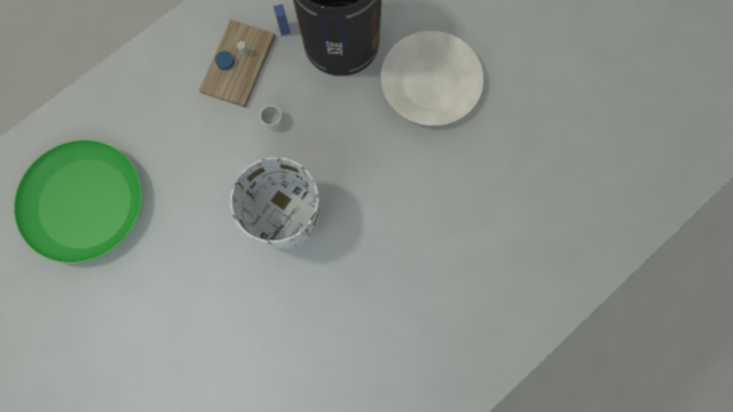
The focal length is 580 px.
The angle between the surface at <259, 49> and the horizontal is 1°.
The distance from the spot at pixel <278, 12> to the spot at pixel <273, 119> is 17.0cm.
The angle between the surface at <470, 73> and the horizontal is 24°.
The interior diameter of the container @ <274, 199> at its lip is 11.6cm.
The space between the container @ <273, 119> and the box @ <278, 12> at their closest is 13.6cm.
